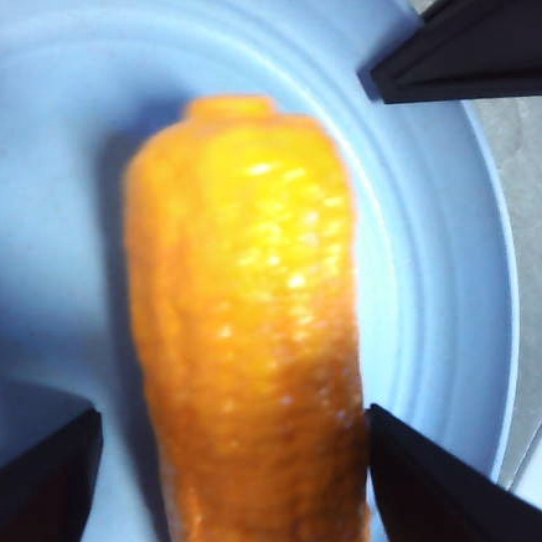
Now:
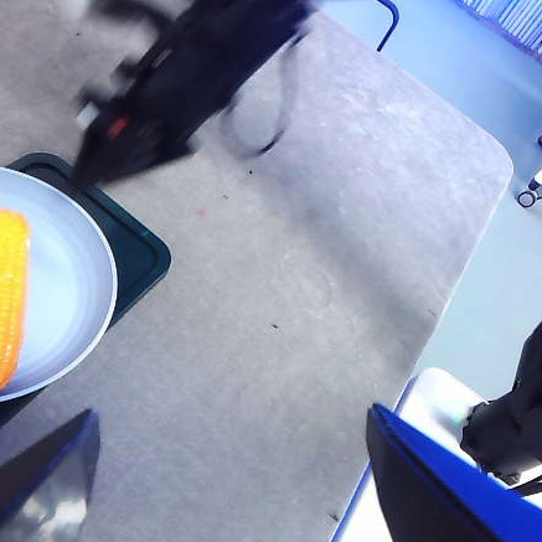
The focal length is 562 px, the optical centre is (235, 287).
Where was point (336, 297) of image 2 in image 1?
[527, 137]
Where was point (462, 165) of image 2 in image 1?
out of view
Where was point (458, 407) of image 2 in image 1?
out of view
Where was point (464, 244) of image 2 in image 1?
out of view
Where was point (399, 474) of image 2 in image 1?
on the gripper
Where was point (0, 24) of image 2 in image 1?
out of view
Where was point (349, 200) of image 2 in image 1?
out of view
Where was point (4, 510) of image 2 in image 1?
on the gripper
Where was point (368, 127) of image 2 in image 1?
out of view
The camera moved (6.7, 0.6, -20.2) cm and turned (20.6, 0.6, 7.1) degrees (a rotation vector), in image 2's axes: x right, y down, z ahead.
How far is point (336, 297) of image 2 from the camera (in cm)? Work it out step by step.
Same point in image 1: (527, 137)
Lens distortion: small
Without the rotation = (527, 137) rotated by (-20.6, -0.6, -7.1) degrees = (501, 309)
Parallax in x = 501 - 336 = 165 px
Pixels from centre = 501 - 235 = 266 px
Depth = (focal length * move right - pixels from centre * move ahead) / parallax = (562 * 6.7 - 266 * (-20.2)) / 165 = (3765.4 - (-5373.2)) / 165 = 9138.6 / 165 = 55.4 cm
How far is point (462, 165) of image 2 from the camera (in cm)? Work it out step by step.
Same point in image 1: out of view, so can't triangulate
Depth ≈ 77.3 cm
